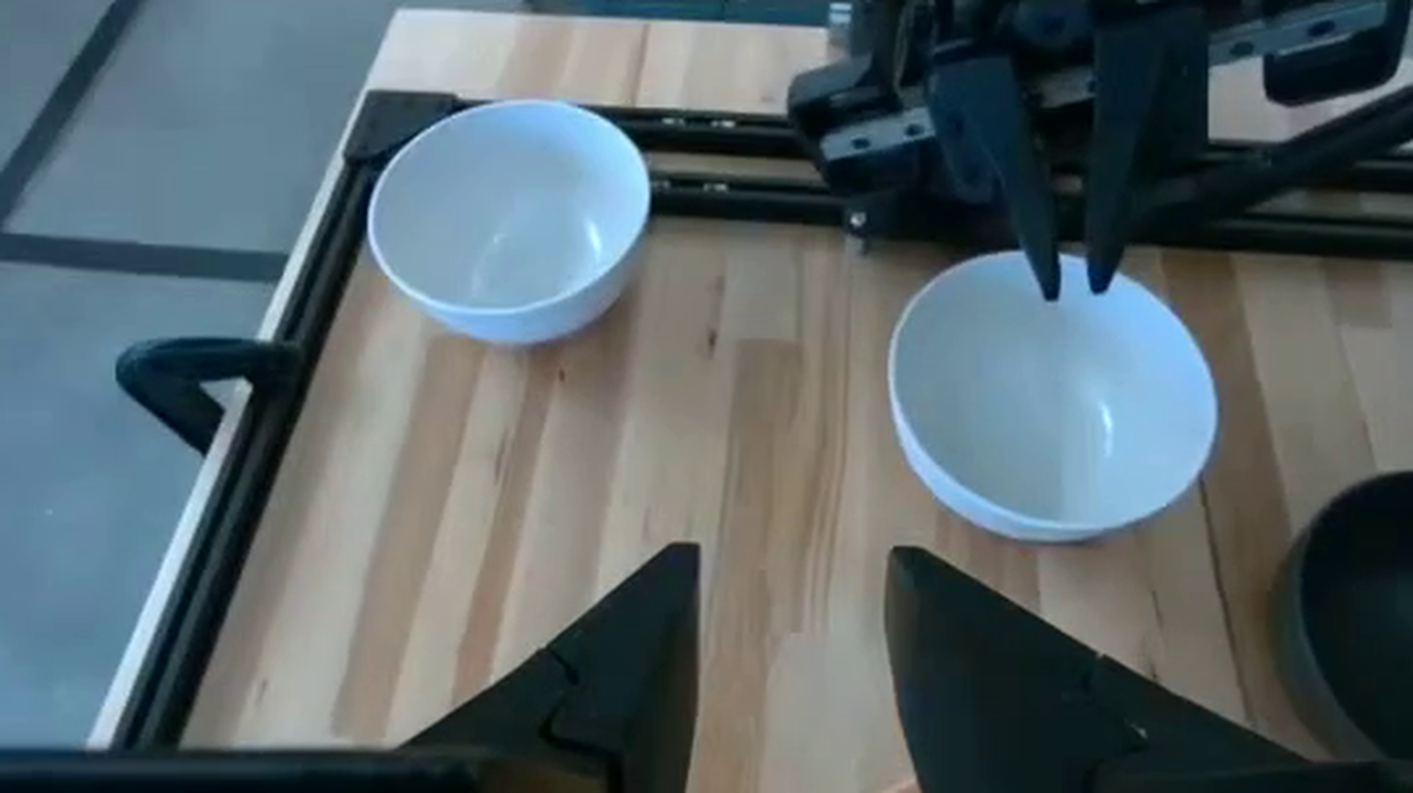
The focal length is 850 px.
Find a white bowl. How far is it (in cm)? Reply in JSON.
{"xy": [1049, 392], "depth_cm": 46.4}
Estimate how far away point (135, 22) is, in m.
2.031
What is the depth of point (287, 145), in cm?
182.9
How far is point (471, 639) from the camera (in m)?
0.426
